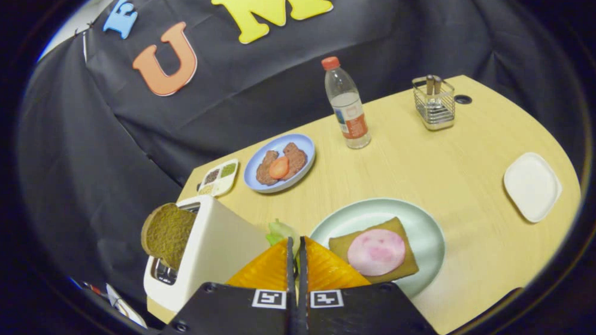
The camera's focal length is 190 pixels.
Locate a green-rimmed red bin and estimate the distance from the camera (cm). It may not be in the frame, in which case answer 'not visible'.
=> not visible
Is a light wooden counter in the frame? Return a boolean.
=> true
Point to a white boxy toaster, then give the depth in cm. It may not be in the frame, in which case answer 'not visible'.
=> (211, 249), 19.0 cm
15 cm — is the pale green round plate near (427, 228) closer than that to the camera? Return a boolean. It may not be in the frame, in which case answer 'not visible'.
=> false
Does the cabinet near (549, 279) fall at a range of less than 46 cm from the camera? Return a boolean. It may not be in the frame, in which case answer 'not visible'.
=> not visible
